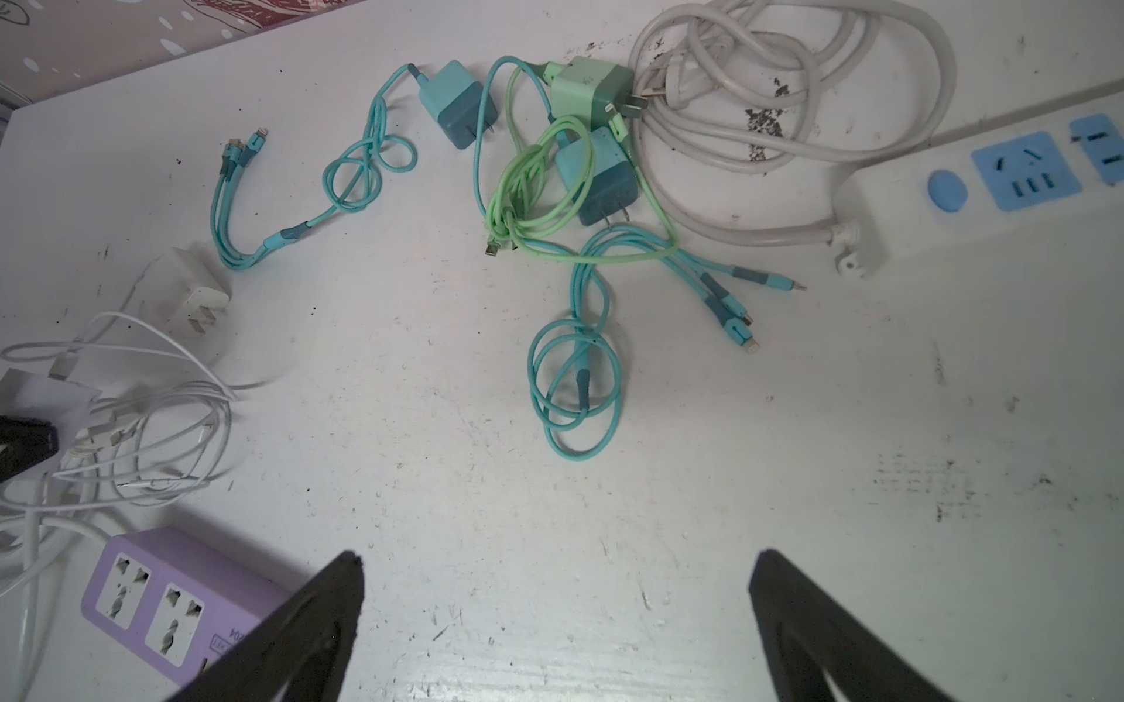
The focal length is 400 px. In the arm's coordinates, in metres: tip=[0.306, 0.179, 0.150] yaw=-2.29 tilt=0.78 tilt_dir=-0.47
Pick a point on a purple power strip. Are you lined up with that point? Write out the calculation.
Purple power strip: at (170, 598)
Going straight down, the gripper lands at: (613, 509)
Offset right in the image: about -0.273 m
Offset up in the image: about -0.051 m
Image right, in the arm's axes = (cos(yaw), sin(yaw)) = (cos(-2.29), sin(-2.29)) = (-0.659, -0.752)
Image up, in the arm's axes = (-sin(yaw), cos(yaw)) = (0.752, -0.659)
Move = offset right * image right + offset up * image up = -0.273 * (-0.659, -0.752) + (-0.051) * (0.752, -0.659) = (0.142, 0.239) m
New position = tip + move = (0.306, 0.179) + (0.142, 0.239) = (0.448, 0.418) m
Distance to move = sqrt(0.142^2 + 0.239^2) = 0.278 m
Lined up (within 0.02 m)? 0.278 >= 0.02, so no
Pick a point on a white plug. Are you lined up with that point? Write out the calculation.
White plug: at (185, 298)
Going straight down, the gripper lands at: (613, 509)
Offset right in the image: about -0.351 m
Offset up in the image: about 0.151 m
Image right, in the arm's axes = (cos(yaw), sin(yaw)) = (cos(-2.29), sin(-2.29)) = (-0.659, -0.752)
Image up, in the arm's axes = (-sin(yaw), cos(yaw)) = (0.752, -0.659)
Move = offset right * image right + offset up * image up = -0.351 * (-0.659, -0.752) + 0.151 * (0.752, -0.659) = (0.345, 0.164) m
New position = tip + move = (0.306, 0.179) + (0.345, 0.164) = (0.651, 0.343) m
Distance to move = sqrt(0.345^2 + 0.164^2) = 0.382 m
Lined up (within 0.02 m)? 0.382 >= 0.02, so no
